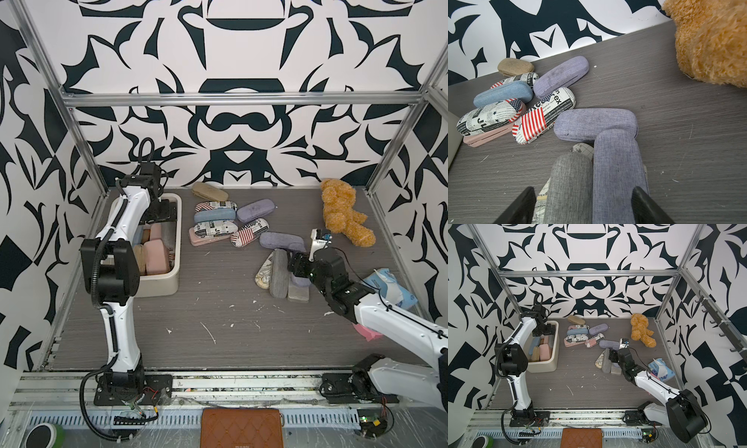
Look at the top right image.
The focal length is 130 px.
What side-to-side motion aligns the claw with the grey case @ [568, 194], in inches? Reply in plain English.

0.8 inches left, roughly.

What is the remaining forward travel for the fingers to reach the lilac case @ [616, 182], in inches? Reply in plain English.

Looks like 1.6 inches.

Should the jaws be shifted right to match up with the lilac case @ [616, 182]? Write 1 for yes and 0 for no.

1

